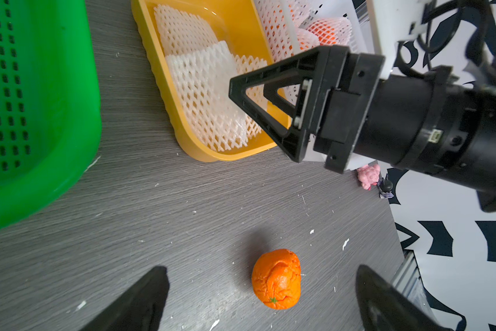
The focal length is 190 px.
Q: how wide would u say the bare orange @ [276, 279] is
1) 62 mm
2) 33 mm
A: 1
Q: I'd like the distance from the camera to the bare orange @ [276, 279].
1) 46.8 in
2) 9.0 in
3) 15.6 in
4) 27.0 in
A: 2
